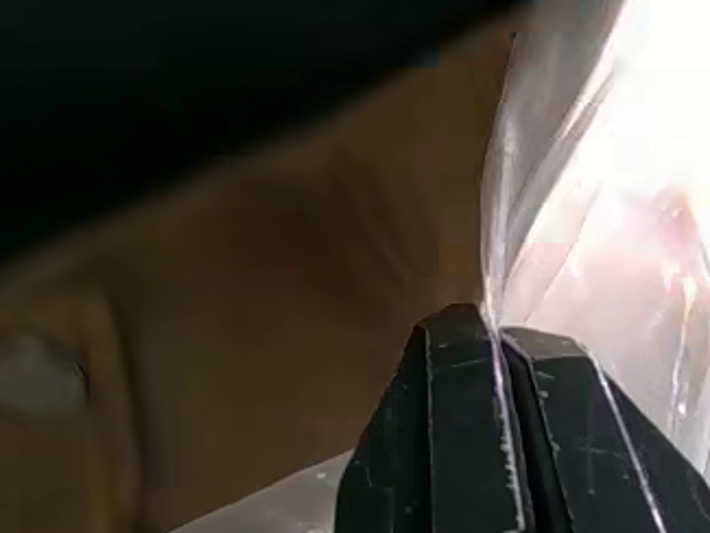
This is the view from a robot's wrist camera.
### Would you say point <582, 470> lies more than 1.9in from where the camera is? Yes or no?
yes

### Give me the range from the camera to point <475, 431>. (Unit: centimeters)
approximately 7.1cm

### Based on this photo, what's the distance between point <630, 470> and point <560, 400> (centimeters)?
approximately 1.0cm

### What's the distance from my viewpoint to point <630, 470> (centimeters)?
approximately 6.9cm

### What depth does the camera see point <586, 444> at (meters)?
approximately 0.071m

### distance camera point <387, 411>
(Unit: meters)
approximately 0.077m

